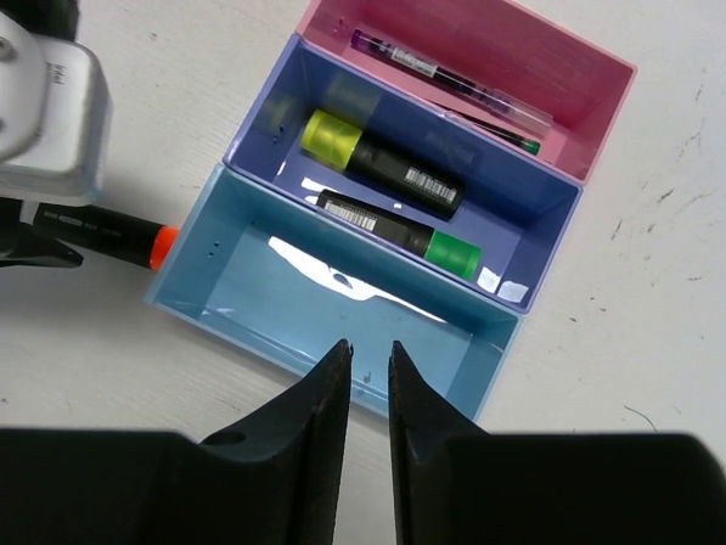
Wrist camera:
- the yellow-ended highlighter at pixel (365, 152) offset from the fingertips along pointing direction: 17.0 cm
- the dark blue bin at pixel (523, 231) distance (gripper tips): 19.3 cm
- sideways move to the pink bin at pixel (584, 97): Right: 12.3 cm
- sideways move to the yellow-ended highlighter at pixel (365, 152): Left: 1.0 cm
